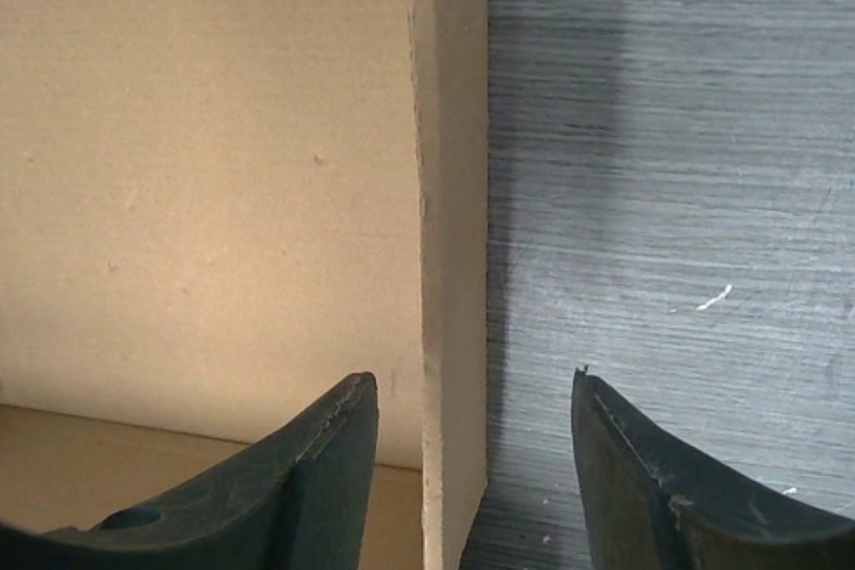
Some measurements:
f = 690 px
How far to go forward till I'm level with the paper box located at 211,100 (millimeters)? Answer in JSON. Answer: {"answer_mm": 106}
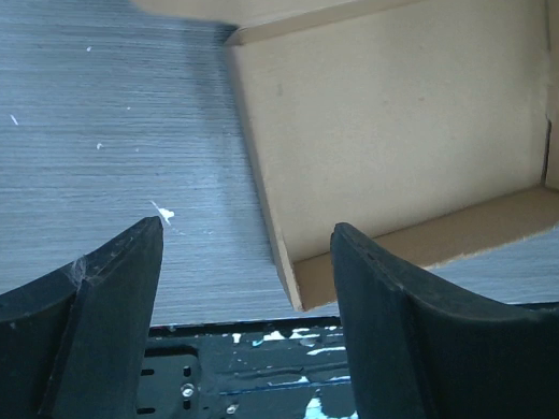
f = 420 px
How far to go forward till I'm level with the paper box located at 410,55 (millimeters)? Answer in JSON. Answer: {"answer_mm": 188}
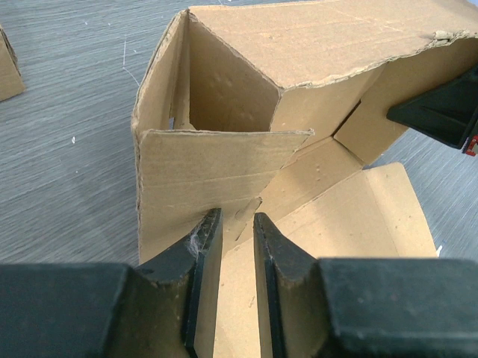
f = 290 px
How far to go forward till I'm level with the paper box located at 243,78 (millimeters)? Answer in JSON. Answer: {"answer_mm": 16}
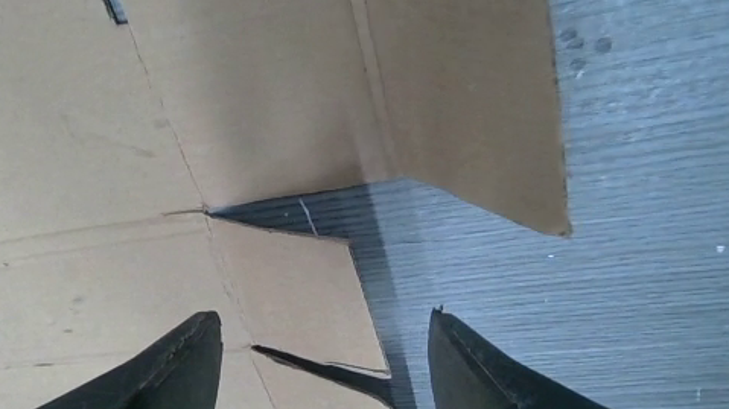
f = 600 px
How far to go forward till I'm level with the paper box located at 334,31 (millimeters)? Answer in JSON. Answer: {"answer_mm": 61}
